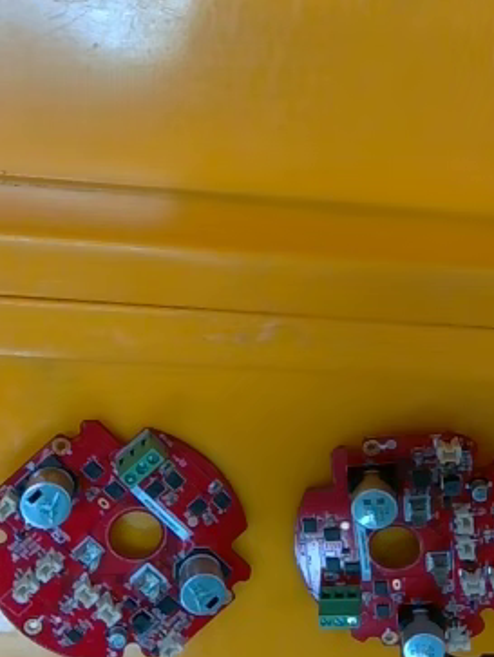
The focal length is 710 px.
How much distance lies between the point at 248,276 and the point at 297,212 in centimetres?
6.0

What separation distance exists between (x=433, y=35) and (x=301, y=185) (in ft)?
0.199

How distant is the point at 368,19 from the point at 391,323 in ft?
0.328

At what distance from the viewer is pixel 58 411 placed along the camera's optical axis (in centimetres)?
24.9

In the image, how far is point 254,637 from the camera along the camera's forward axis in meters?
0.280

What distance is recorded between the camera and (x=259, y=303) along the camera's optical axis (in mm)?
174

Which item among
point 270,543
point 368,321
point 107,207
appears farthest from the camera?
point 270,543

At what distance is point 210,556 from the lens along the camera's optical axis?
0.847 ft

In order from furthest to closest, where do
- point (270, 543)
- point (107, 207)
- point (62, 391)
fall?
point (270, 543)
point (62, 391)
point (107, 207)

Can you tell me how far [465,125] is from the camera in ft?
0.735

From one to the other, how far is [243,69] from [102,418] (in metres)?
0.125

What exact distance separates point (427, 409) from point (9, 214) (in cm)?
15.3

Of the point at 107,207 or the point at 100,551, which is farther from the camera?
the point at 100,551

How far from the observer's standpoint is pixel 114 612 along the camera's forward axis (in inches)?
10.12

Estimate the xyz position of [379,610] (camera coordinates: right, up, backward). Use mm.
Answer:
(51, -109, -269)

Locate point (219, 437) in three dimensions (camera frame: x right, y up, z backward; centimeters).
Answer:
(-0.9, -3.9, -25.3)

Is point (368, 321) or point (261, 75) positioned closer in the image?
point (368, 321)

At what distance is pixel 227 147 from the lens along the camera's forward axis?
0.225m

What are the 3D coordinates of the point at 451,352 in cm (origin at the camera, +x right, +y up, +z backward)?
(5.2, -0.6, -17.8)

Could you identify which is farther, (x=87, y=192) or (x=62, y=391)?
(x=62, y=391)

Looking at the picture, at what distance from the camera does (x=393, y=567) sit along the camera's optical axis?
0.265 metres

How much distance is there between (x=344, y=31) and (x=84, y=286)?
11.4cm

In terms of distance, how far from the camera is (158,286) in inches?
6.79
